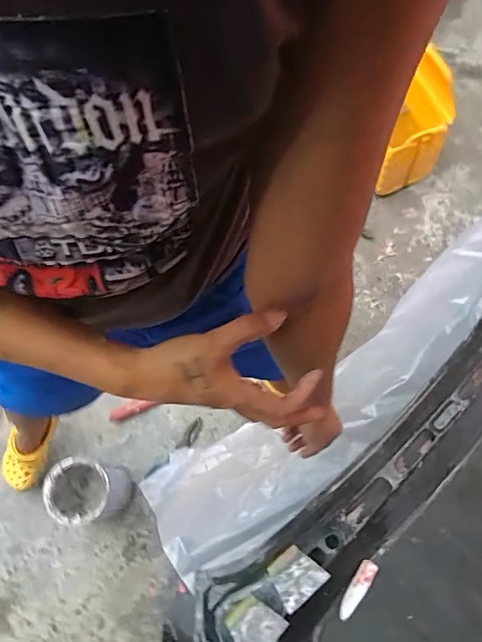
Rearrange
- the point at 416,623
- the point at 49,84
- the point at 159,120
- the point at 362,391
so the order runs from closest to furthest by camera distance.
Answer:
1. the point at 49,84
2. the point at 159,120
3. the point at 416,623
4. the point at 362,391

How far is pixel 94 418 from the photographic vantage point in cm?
135.5

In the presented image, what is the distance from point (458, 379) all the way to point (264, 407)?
0.873 m

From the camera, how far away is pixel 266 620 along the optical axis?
2.843ft

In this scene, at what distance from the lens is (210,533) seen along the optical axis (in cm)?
100.7

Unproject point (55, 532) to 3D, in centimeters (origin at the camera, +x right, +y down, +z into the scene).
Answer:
(-52.2, 61.0, 123.4)

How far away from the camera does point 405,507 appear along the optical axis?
0.948 metres

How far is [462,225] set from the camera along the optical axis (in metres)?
1.575

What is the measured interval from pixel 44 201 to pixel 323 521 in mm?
939

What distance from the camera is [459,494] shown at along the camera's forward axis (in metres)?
0.971

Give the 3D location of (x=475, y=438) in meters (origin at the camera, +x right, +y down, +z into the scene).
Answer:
(0.554, 0.282, 0.981)

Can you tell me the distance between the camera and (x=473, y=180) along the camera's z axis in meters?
1.664

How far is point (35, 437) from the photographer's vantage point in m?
1.218

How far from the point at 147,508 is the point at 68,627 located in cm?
36.4

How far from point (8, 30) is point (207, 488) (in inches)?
44.10

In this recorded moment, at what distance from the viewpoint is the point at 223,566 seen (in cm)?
95.4

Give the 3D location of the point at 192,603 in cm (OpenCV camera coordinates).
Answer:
(-10.7, 63.7, 93.0)

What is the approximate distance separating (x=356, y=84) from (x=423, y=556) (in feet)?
3.287

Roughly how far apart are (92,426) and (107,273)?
1.156 meters

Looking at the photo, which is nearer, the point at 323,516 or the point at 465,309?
the point at 323,516

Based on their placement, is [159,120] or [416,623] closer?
[159,120]

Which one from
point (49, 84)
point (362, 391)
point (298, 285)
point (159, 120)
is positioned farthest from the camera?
point (362, 391)

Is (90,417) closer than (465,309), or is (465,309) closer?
(465,309)
